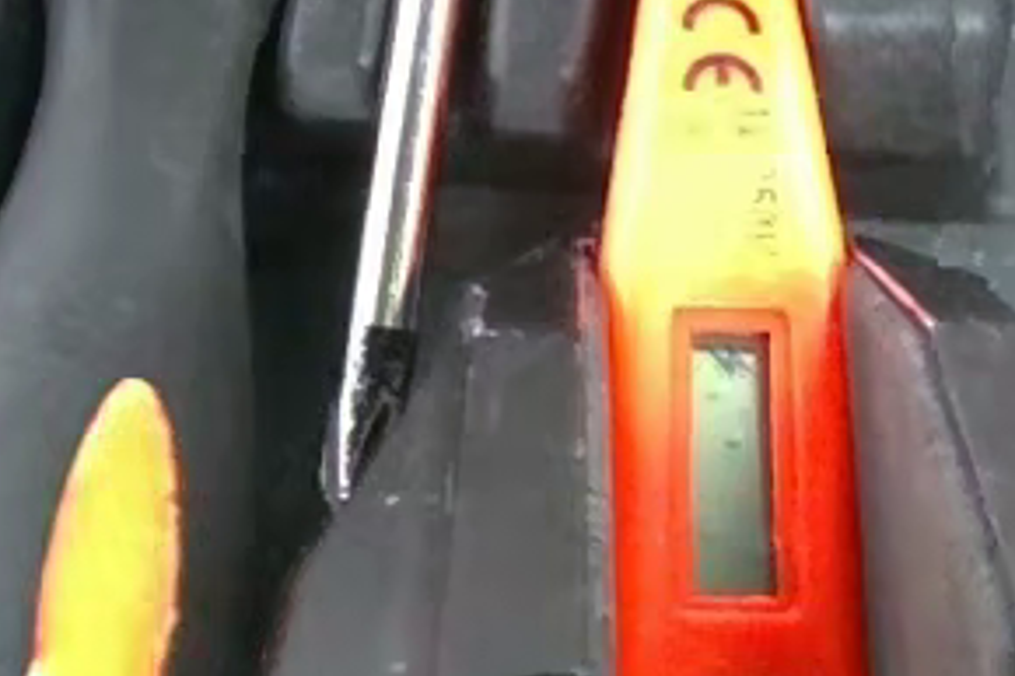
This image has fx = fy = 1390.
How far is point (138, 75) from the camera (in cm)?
10.2
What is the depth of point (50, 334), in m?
0.095
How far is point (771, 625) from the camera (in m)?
0.083
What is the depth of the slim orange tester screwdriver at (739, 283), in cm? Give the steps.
Actual size ~ 1.6 cm
Edge pixels: (603, 283), (841, 283)
Size in the image = 841 - 603 = 238 px
Depth = focal length * actual size / size in the image = 1390 * 1.6 / 238 = 9.3 cm
